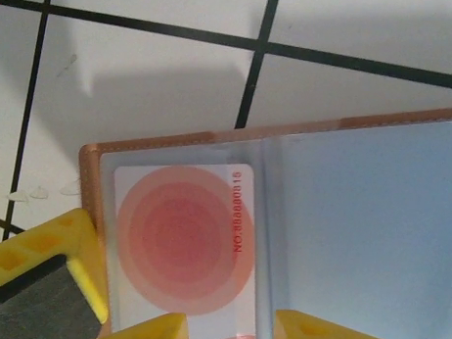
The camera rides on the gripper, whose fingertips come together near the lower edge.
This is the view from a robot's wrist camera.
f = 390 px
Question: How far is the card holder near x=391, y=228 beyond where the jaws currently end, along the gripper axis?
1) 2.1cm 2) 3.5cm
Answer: 2) 3.5cm

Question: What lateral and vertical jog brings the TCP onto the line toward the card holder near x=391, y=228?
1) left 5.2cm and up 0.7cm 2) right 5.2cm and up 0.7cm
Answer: 2) right 5.2cm and up 0.7cm

